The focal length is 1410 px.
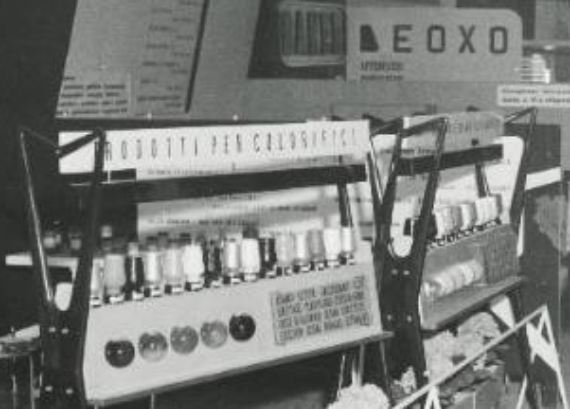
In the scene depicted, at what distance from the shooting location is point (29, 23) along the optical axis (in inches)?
355

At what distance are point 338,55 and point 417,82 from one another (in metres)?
1.73

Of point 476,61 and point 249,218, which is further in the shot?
point 476,61

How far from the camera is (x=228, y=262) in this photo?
596 cm

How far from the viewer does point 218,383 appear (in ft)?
30.6

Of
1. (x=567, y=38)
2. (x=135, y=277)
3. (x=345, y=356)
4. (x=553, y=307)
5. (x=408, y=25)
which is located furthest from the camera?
(x=567, y=38)

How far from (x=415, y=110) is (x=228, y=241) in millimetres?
4881

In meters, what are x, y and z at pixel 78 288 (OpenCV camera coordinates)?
(-0.74, 0.30, 5.09)

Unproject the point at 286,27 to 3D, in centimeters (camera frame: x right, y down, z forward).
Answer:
(2, -147, 1170)

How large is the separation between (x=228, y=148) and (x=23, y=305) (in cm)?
394

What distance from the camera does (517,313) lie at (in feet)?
27.4

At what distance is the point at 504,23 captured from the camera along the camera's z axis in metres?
10.6

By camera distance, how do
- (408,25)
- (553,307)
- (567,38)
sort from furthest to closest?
(567,38) > (408,25) > (553,307)

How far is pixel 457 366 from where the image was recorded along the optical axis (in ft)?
21.2

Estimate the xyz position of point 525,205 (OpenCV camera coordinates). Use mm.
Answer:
(1512, 7, 8851)

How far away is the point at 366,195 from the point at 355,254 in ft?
4.67

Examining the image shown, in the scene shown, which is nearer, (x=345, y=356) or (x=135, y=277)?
(x=135, y=277)

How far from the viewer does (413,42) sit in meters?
10.7

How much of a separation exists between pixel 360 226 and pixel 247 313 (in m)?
2.01

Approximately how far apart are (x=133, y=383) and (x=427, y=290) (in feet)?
7.07

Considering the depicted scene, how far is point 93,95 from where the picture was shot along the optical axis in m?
9.46

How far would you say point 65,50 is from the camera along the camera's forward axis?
9.02m

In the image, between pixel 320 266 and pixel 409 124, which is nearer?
pixel 320 266
